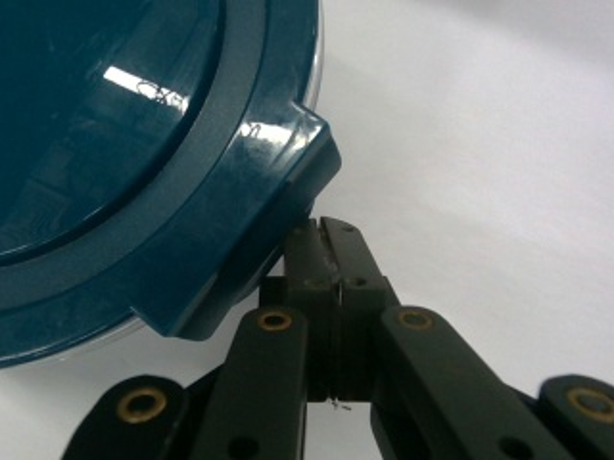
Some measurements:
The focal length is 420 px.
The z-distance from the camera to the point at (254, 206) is 3 inches.
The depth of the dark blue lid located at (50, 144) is 3 inches.
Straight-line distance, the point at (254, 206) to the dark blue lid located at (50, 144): 2 inches.
